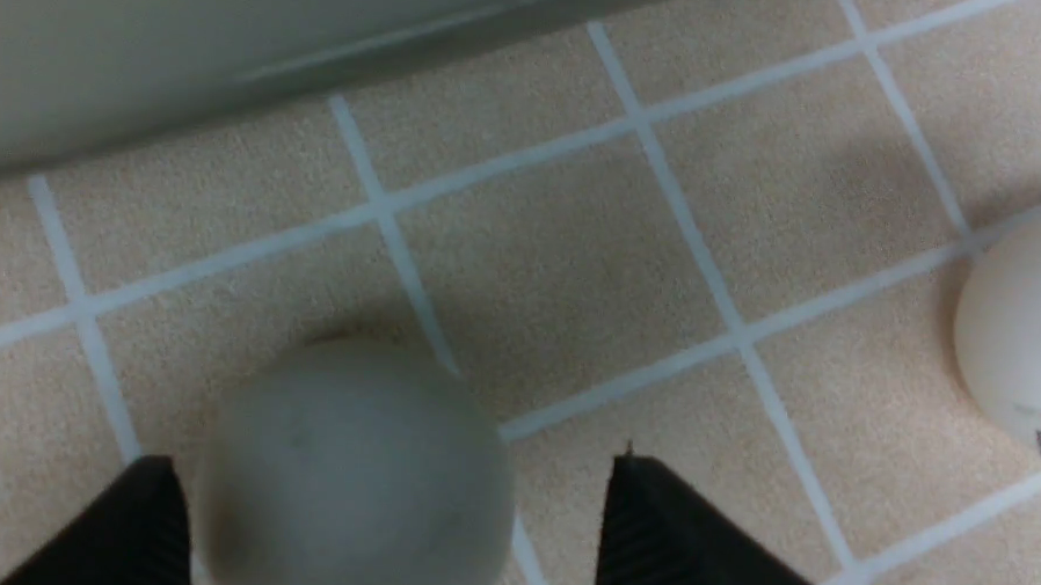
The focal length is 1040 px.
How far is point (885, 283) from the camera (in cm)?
17.0
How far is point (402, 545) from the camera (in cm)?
10.7
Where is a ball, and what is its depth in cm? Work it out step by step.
Position in the image: (355, 475)
Edge pixels: (202, 462), (507, 552)
Apparent size = √((507 − 202)² + (552 − 462)²) = 318 px
Physical size ≈ 3.5 cm
Depth = focal length × physical size ÷ apparent size = 1040 × 3.5 ÷ 318 = 11.4 cm
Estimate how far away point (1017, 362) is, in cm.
14.4
